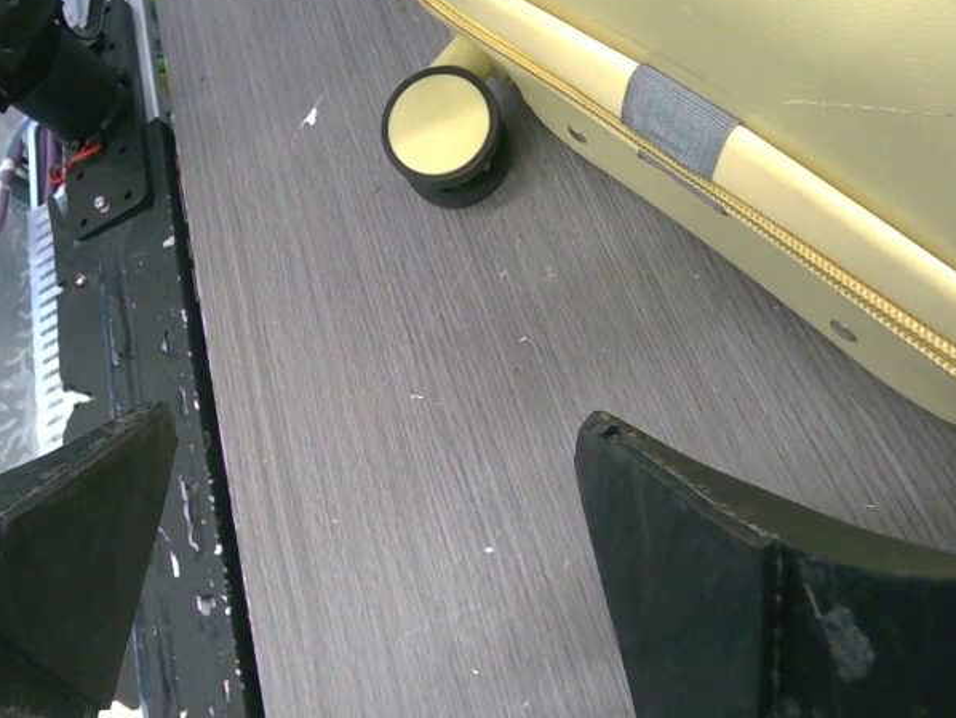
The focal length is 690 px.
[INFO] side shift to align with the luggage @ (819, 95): 0.093 metres to the right
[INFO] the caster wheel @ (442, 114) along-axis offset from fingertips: 0.194 metres
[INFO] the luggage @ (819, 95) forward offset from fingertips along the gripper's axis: 0.048 metres
